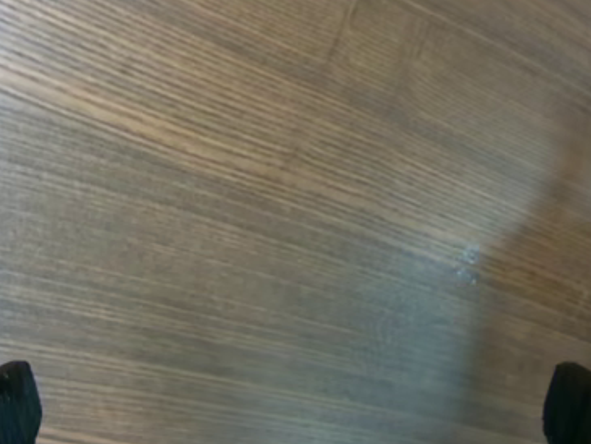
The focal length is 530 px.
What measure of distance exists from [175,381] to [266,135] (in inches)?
4.47

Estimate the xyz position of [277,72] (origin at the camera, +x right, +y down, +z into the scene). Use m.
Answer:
(-0.007, -0.064, 0.221)

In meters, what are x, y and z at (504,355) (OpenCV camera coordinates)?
(0.113, 0.072, 0.286)

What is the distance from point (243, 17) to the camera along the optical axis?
21.3 cm

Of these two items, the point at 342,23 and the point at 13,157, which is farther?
the point at 342,23

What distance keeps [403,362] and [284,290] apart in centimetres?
7.6

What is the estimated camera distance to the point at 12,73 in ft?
0.63

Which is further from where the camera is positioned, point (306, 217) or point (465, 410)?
point (465, 410)

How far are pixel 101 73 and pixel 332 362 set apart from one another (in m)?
0.16

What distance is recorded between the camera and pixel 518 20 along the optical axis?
254 millimetres

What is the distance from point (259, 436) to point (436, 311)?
0.10 metres

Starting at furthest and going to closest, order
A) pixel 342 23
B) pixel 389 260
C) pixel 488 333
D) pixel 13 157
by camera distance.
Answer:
pixel 488 333, pixel 389 260, pixel 342 23, pixel 13 157

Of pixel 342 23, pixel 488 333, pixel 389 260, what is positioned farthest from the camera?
pixel 488 333

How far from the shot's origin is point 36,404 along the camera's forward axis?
97 millimetres

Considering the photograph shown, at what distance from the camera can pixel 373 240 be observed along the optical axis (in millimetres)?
249

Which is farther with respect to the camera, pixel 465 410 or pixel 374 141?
pixel 465 410

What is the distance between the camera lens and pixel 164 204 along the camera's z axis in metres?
0.22

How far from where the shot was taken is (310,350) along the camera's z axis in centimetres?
24.8

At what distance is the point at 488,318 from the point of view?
278 mm

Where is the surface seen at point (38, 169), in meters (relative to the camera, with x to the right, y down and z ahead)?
(-0.098, -0.020, 0.199)

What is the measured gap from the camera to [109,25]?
198 mm

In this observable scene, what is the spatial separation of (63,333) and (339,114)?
0.483 ft

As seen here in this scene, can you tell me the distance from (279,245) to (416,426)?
12.6cm
